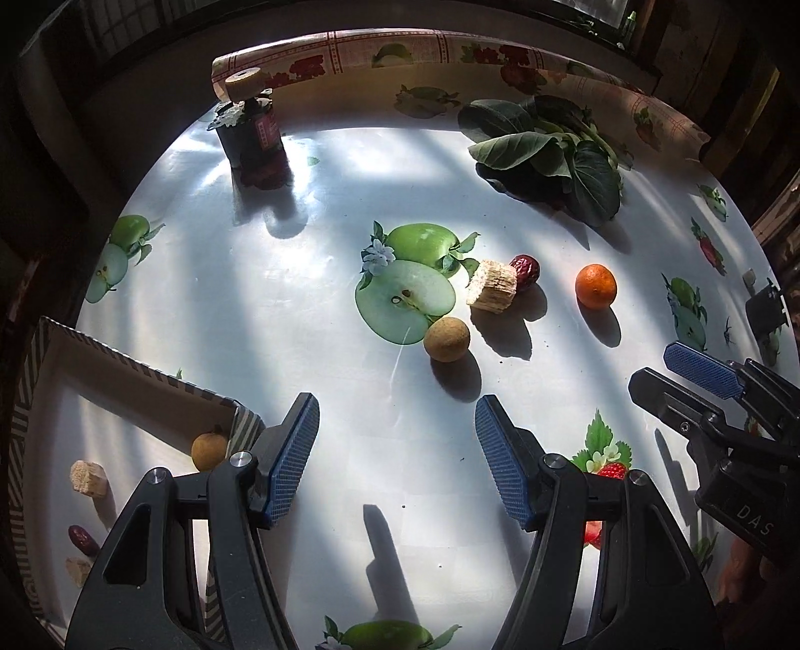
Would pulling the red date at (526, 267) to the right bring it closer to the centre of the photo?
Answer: no
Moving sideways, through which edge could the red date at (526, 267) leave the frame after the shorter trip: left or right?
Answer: right
